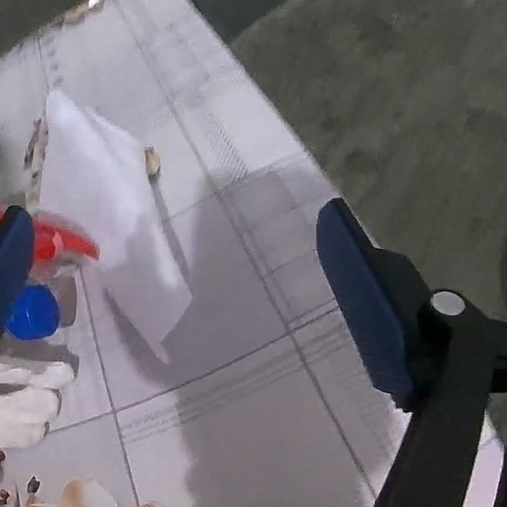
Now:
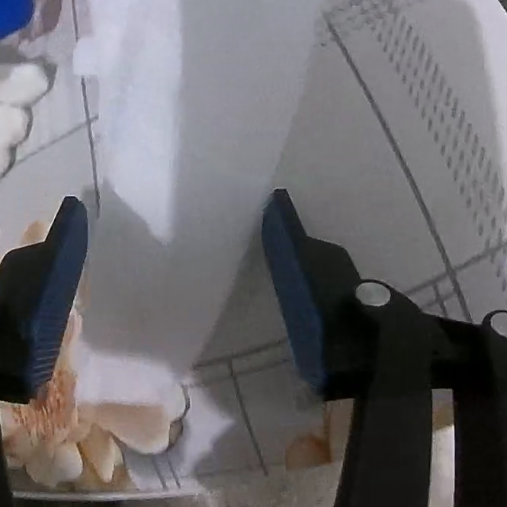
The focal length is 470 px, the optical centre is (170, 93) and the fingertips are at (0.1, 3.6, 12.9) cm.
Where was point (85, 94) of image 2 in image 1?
[108, 387]
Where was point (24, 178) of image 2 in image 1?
[58, 446]
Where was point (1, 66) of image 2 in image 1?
[37, 363]
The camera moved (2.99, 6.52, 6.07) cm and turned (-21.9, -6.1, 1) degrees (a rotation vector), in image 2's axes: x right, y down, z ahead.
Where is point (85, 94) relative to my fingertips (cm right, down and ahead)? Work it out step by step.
Same point in image 1: (108, 387)
Lens distortion: too large to triangulate
Estimated depth ≈ 19.1 cm
Right of the camera = (x − centre x) × depth ÷ focal length = (85 − 170) × 19.1 ÷ 470 = -3.5 cm
Down from the camera = (y − centre y) × depth ÷ focal length = (94 − 93) × 19.1 ÷ 470 = 0.0 cm
Offset = (right, down, depth) − fingertips = (-3.5, 0.0, 19.1) − (0.1, 3.6, 12.9) = (-3.6, -3.6, 6.2) cm
Is that point where the fingertips would close? no
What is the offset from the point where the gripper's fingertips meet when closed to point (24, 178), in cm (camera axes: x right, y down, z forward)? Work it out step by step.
Same point in image 1: (58, 446)
Lens distortion: too large to triangulate
Estimated depth ≈ 18.9 cm
Right of the camera ≈ -6.2 cm
Down from the camera ≈ 3.6 cm
Offset = (right, down, depth) − fingertips = (-6.2, 3.6, 18.9) − (0.1, 3.6, 12.9) = (-6.3, 0.0, 6.0) cm
Is that point where the fingertips would close? no
